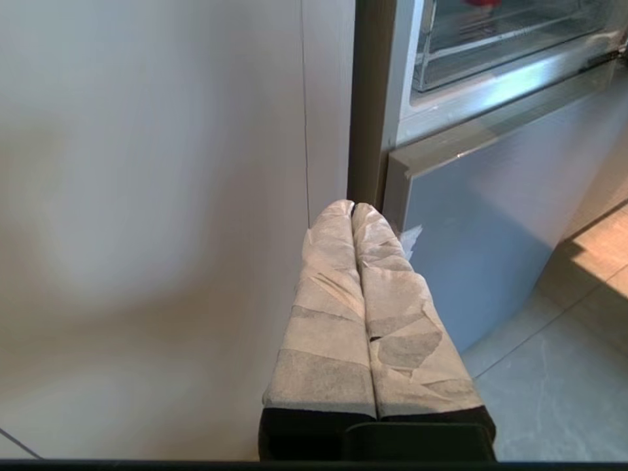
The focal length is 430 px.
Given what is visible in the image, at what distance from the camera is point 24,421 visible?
1.767ft

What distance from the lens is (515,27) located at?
0.701m

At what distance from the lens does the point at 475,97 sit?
25.13 inches

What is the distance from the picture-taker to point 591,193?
1281mm

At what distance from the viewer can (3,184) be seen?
361 mm

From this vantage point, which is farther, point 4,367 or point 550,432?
point 550,432

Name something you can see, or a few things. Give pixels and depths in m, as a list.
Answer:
- cabinet (91,197): 0.411 m

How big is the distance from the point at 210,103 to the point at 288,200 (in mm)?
183

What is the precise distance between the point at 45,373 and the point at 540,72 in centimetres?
83.3

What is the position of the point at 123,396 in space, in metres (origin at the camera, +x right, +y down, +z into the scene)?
(-0.279, 0.234, 0.621)

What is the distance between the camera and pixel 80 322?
0.494 metres

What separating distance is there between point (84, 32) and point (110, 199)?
15.6 cm

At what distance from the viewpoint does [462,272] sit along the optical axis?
0.844m

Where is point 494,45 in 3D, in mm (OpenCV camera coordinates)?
(280, -297, 671)

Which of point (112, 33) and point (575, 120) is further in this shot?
point (575, 120)

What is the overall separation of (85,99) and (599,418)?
1.355m

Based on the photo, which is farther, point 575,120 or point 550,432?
point 550,432

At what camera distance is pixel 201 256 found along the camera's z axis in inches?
21.35
